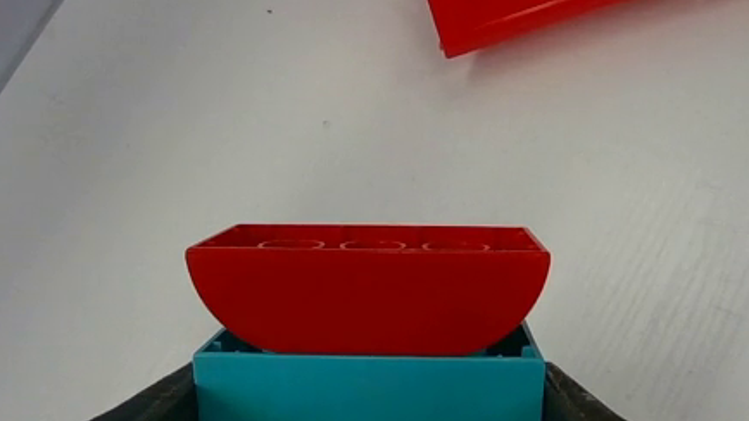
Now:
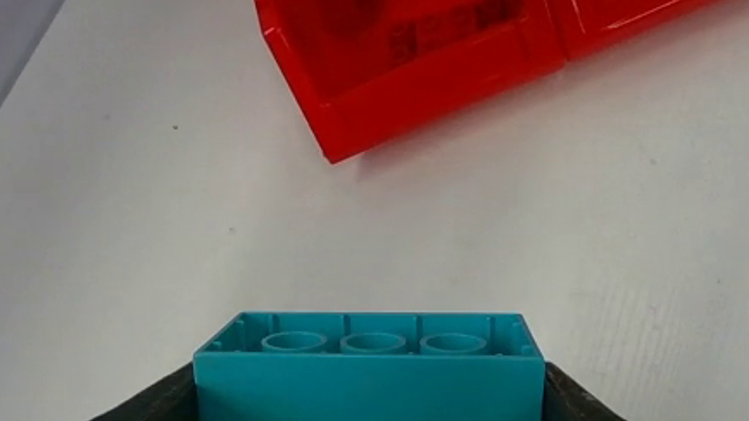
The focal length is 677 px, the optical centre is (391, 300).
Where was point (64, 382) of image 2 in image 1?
[135, 265]
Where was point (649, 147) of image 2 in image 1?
out of view
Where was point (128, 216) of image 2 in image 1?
[213, 100]
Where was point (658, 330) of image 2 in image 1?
out of view
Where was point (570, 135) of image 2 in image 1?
[712, 52]
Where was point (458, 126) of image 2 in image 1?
[585, 33]
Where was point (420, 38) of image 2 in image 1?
out of view
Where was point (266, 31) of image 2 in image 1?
out of view
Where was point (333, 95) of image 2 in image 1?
out of view
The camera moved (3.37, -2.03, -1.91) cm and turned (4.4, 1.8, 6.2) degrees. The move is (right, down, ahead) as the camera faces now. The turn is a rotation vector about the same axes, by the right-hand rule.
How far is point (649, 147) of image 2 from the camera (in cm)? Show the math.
In image 1: out of view, so can't triangulate
Estimated depth ≈ 30.9 cm
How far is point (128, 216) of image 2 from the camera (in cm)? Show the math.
In image 1: (213, 100)
Lens distortion: small
Without the rotation = (213, 100) rotated by (-4.4, -1.8, -6.2) degrees = (176, 175)
Parallax in x = 176 − 128 = 48 px
Pixels from centre = 176 − 391 = -215 px
Depth = (focal length × move right − pixels from centre × move ahead) ÷ parallax = (677 × 3.37 − (-215) × (-1.91)) ÷ 48 = (2281.49 − 410.65) ÷ 48 = 1870.84 ÷ 48 = 39.0 cm
